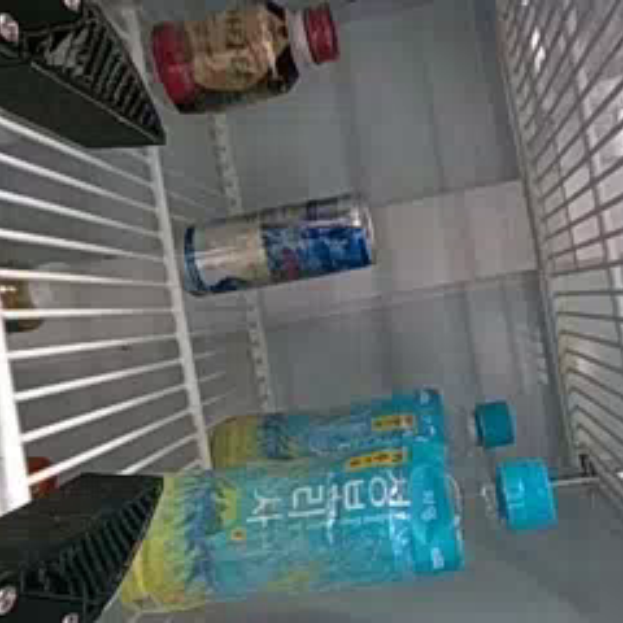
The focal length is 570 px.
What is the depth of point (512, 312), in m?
0.536
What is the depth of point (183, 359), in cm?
37.3
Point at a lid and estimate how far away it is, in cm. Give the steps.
Location: (528, 502)
Opposite edges: (521, 461), (529, 528)
Span in pixels = √((529 − 521)² + (528 − 461)²) = 67 px
True span ≈ 2.9 cm
Distance = focal length × true span / span in pixels = 570 × 2.9 / 67 = 24.7 cm
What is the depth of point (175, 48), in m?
0.386
